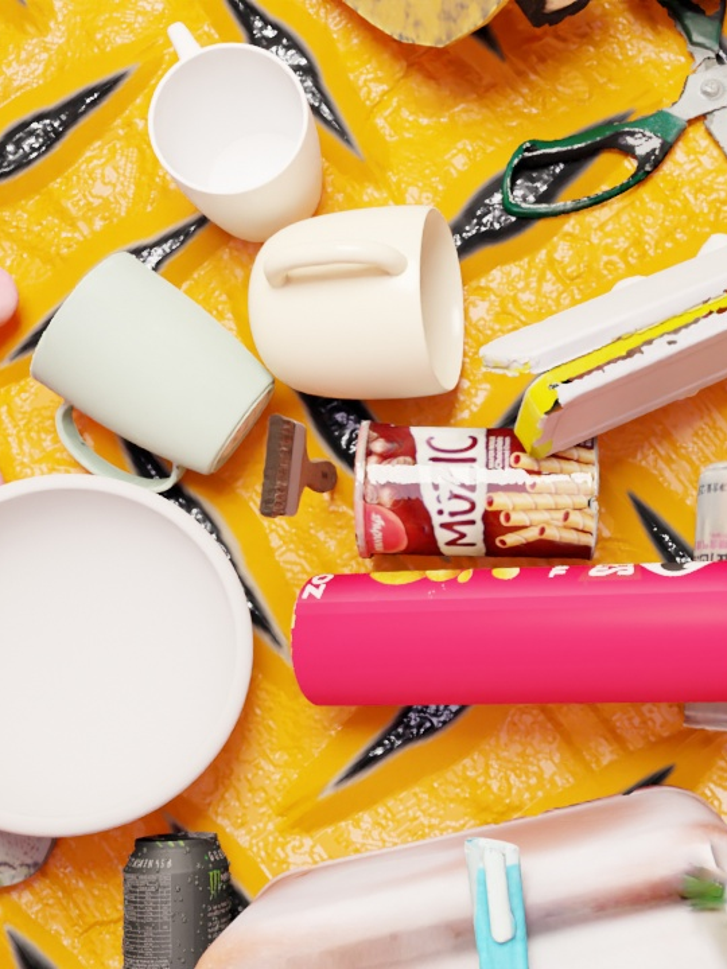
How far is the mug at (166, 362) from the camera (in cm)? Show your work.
Endpoints: (61, 303), (242, 439)
Physical size ≈ 12.0 cm
Apparent size = √((242 − 61)² + (439 − 303)²) = 226 px
Focal length ≈ 1240 px
Depth = focal length × physical size / apparent size = 1240 × 12.0 / 226 = 65.8 cm
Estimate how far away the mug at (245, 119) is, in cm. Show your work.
Endpoints: (236, 42), (238, 238)
Physical size ≈ 10.5 cm
Apparent size = √((238 − 236)² + (238 − 42)²) = 196 px
Depth = focal length × physical size / apparent size = 1240 × 10.5 / 196 = 66.4 cm
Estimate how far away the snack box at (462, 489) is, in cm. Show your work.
Endpoints: (355, 489), (598, 491)
Physical size ≈ 12.5 cm
Apparent size = √((598 − 355)² + (491 − 489)²) = 243 px
Depth = focal length × physical size / apparent size = 1240 × 12.5 / 243 = 63.8 cm
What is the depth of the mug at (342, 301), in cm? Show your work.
Endpoints: (247, 301), (462, 301)
Physical size ≈ 11.0 cm
Apparent size = 462 − 247 = 215 px
Depth = focal length × physical size / apparent size = 1240 × 11.0 / 215 = 63.4 cm
